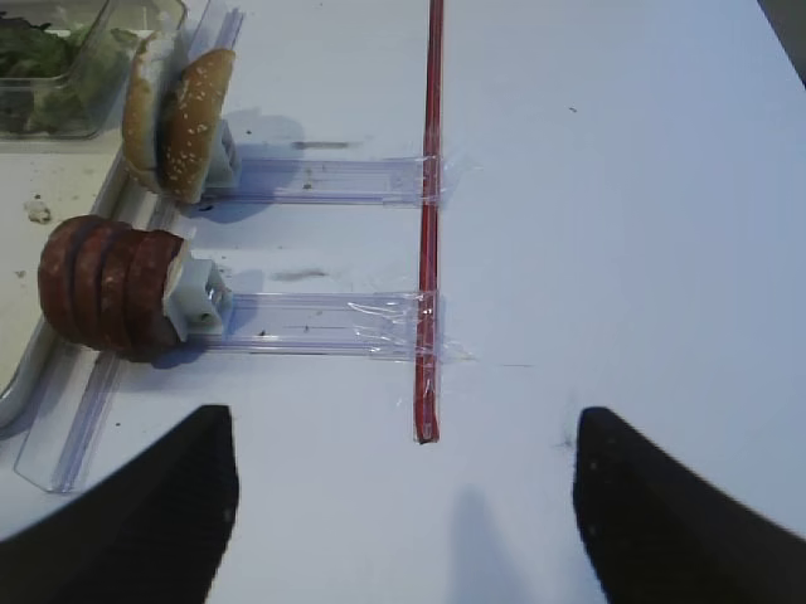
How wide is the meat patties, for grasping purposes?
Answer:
about 5.4cm
